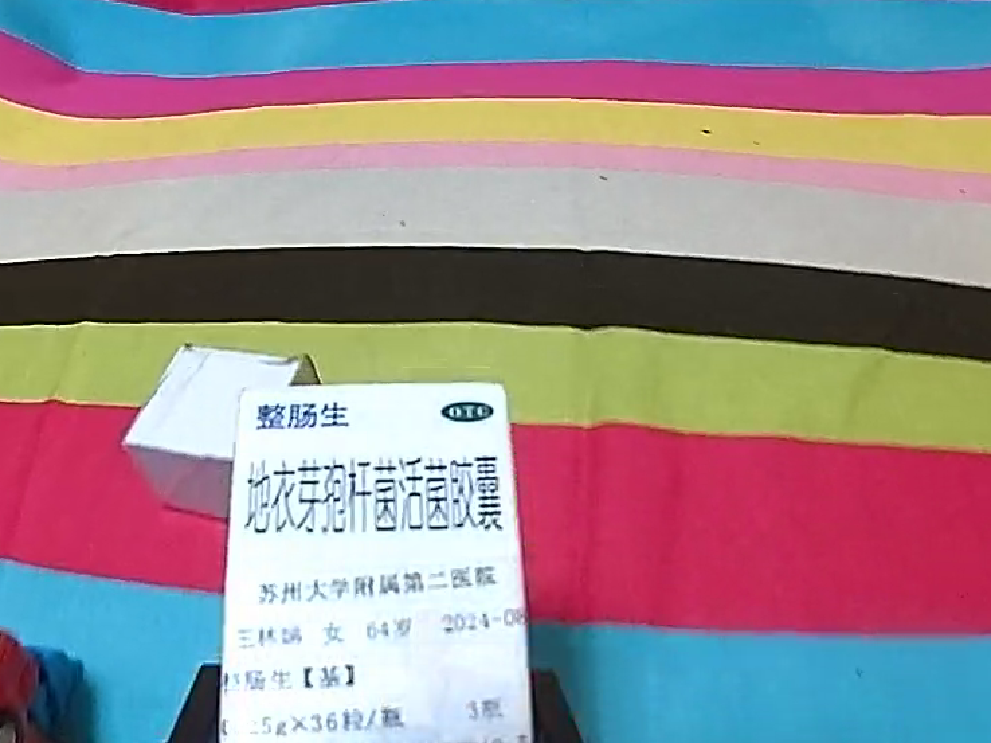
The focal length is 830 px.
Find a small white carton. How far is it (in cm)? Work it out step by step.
Pixel: (183, 427)
Edges: (158, 496), (255, 354)
Size in pixels = sqrt((255 - 158)**2 + (496 - 354)**2) = 172 px
Real size ~ 5.1 cm
Depth = focal length * real size / size in pixels = 830 * 5.1 / 172 = 24.6 cm
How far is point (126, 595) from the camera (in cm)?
23.5
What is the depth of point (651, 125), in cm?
34.7
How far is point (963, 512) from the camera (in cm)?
20.7
